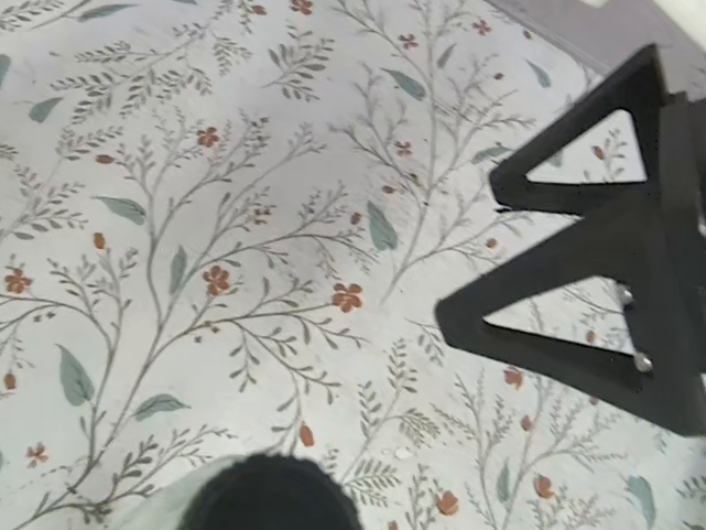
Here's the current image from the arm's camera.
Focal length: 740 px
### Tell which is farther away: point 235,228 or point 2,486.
That's point 235,228.

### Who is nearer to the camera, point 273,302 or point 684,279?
Closer: point 684,279

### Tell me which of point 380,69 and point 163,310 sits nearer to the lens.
Closer: point 163,310

